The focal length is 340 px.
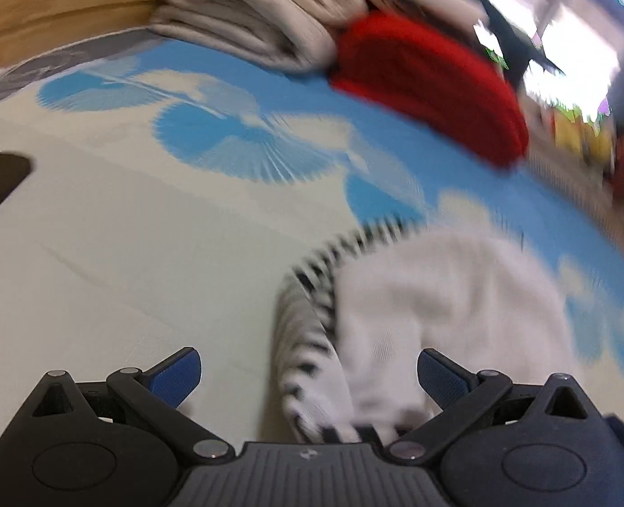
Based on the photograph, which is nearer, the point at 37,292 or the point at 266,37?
the point at 37,292

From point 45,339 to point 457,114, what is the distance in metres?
0.932

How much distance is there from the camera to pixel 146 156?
1.197ft

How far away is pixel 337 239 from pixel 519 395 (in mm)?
295

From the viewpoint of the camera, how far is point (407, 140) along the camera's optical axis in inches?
27.50

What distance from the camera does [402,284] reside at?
0.262 meters

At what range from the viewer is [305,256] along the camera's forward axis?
0.335m

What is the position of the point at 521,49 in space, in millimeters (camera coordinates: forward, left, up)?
(751, -654, 650)

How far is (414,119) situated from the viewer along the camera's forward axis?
82.5cm

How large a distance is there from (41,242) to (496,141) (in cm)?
97.9

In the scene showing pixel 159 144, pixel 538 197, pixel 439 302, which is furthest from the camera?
pixel 538 197

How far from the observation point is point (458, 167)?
2.317 feet

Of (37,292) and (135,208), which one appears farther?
(135,208)

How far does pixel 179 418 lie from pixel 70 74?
735 mm

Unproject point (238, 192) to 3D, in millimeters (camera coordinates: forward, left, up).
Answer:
(371, 84, 69)

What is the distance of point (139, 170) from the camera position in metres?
0.345

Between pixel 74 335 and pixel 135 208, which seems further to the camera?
pixel 135 208

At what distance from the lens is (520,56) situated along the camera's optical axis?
770 millimetres

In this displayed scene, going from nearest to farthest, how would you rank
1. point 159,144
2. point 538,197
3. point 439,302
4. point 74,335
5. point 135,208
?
point 74,335 → point 439,302 → point 135,208 → point 159,144 → point 538,197

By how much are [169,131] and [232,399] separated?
371mm

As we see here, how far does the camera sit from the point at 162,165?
0.361m

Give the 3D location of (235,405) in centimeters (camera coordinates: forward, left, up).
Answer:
(20.9, 5.3, -10.4)

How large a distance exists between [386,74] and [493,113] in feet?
0.969
